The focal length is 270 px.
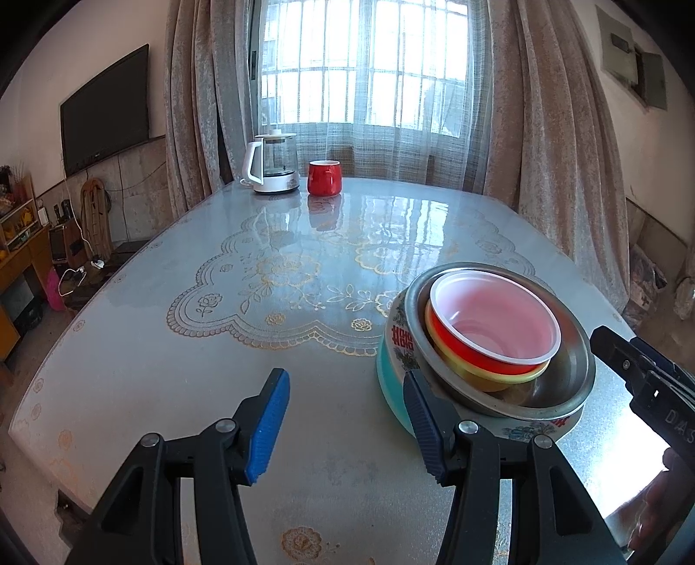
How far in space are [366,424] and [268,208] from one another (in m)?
0.528

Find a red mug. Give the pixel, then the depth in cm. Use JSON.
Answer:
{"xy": [323, 178], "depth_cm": 60.4}

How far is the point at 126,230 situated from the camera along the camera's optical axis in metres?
1.228

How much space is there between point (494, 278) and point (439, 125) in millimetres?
1051

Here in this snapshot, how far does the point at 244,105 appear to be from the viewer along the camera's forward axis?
2.706 ft

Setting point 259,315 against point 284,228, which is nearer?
point 259,315

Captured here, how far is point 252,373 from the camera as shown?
0.739 feet

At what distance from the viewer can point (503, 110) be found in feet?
2.282

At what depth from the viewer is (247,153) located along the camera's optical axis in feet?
1.826

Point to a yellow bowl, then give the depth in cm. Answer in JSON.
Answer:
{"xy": [486, 380], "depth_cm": 15.2}

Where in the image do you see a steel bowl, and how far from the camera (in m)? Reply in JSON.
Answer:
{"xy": [565, 390], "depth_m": 0.149}

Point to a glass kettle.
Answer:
[272,162]

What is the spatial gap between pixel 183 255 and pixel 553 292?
64.0 cm

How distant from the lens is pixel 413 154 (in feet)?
3.260

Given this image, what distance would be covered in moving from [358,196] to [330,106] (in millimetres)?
674

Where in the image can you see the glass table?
(196, 343)

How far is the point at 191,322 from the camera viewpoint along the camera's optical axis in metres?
0.271

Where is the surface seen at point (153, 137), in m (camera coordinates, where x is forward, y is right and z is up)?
(0.921, -1.008, 0.876)

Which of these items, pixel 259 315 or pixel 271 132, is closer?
pixel 259 315

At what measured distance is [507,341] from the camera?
0.700 ft

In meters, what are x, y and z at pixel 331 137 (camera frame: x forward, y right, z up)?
(0.989, -0.062, 0.715)

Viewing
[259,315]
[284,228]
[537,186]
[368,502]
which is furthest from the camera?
[537,186]
